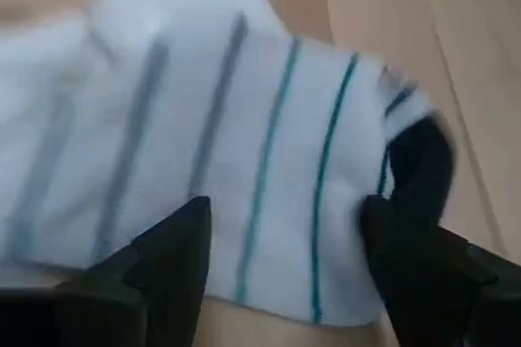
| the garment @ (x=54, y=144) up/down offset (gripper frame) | 1.8cm up. |
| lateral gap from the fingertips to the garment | 6.9cm left. |
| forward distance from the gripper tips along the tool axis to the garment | 0.9cm. |
